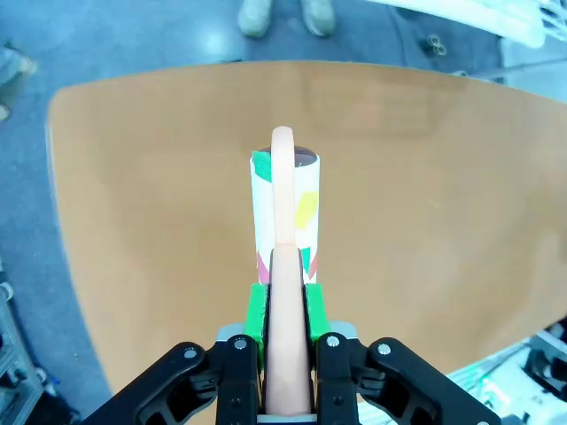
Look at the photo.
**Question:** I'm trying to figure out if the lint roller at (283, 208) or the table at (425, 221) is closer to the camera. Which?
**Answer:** That's the lint roller.

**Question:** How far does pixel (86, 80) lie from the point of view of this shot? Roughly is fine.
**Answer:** Pixel (86, 80) sits about 41 inches away.

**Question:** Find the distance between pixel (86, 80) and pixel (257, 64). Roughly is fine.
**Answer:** I'd say 41 inches.

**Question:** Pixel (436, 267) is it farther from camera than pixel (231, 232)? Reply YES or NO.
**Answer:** YES.

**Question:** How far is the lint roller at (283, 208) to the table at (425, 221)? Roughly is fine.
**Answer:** The distance is about 16 inches.

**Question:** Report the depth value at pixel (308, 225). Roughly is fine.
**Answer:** It's roughly 7 inches from the lens.

